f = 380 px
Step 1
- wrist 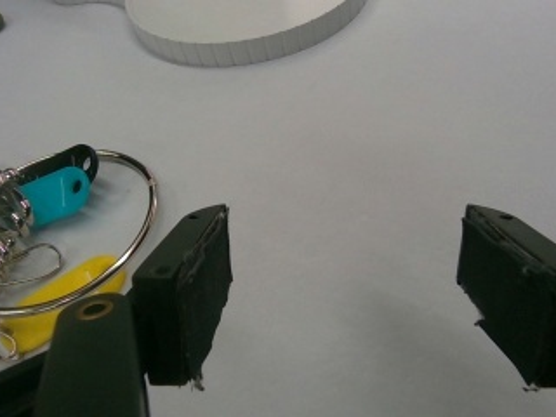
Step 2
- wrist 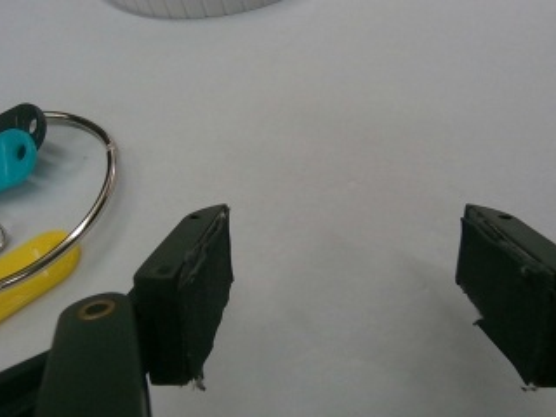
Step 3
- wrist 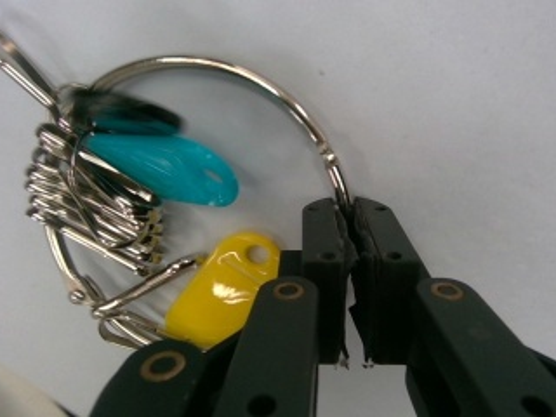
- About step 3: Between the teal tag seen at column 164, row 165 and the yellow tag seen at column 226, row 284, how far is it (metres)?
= 0.039
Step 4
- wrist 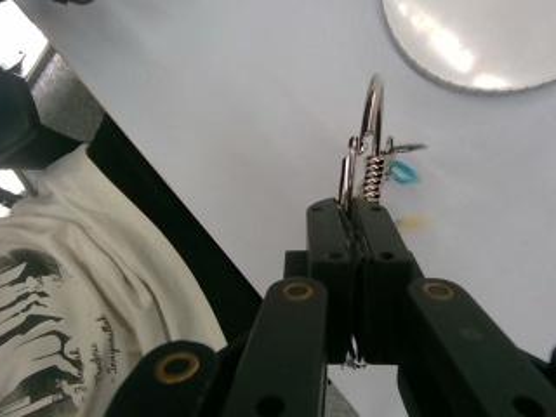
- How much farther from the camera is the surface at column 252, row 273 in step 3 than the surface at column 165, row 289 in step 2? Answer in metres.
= 0.043
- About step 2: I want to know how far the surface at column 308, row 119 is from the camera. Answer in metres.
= 0.156
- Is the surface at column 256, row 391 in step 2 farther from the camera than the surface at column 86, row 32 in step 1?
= nope
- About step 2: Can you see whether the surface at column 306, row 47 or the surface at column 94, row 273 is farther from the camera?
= surface at column 306, row 47
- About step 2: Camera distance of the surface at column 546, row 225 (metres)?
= 0.118
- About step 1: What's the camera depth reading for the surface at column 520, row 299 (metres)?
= 0.069
